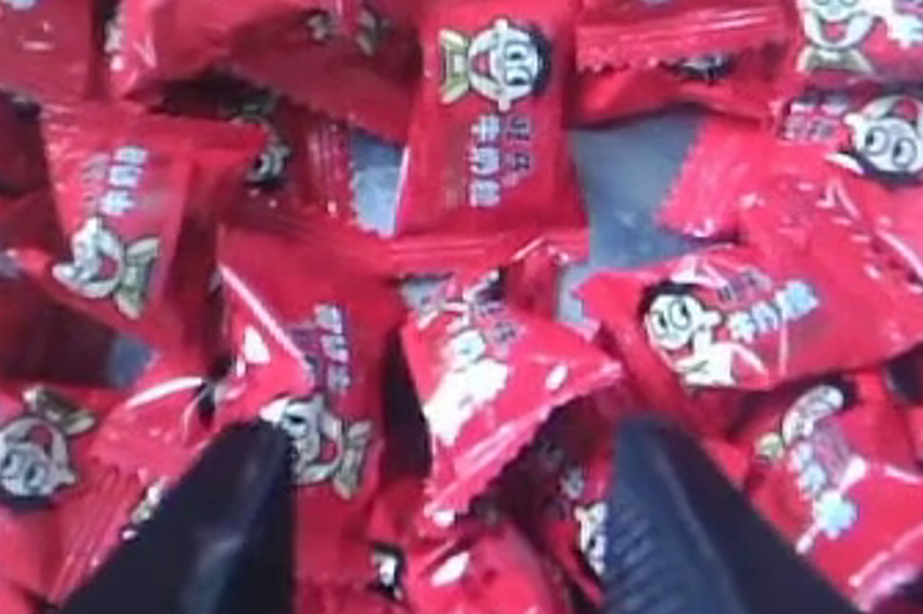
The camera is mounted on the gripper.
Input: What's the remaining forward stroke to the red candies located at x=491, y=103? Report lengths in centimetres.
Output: 7.7 centimetres
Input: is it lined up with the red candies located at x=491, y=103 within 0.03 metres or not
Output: yes
